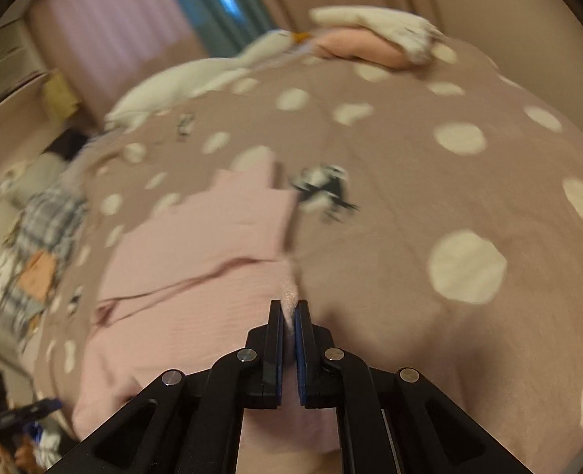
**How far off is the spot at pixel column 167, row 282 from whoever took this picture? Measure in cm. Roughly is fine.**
26 centimetres

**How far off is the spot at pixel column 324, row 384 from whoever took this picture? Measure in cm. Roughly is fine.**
7 centimetres

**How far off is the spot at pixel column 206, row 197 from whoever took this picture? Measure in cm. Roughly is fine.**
35 centimetres

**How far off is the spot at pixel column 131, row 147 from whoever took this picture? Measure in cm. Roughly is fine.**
62 centimetres

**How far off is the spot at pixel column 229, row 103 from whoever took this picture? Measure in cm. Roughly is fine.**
56 centimetres

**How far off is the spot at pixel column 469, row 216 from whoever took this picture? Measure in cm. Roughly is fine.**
18 centimetres

